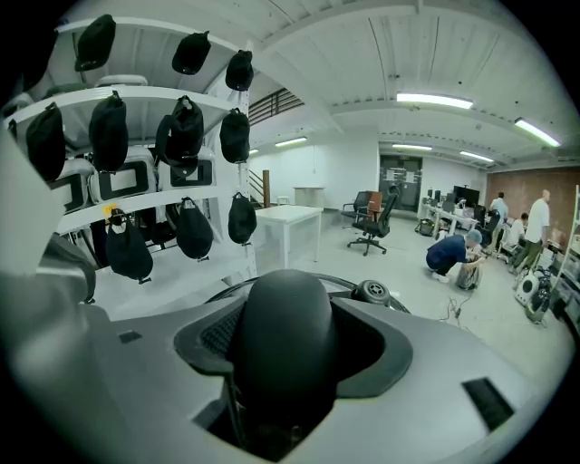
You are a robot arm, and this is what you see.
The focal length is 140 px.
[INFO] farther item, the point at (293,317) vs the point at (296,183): The point at (296,183)
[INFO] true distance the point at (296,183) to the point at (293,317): 473cm
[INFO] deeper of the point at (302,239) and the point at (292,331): The point at (302,239)
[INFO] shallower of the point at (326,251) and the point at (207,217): The point at (207,217)
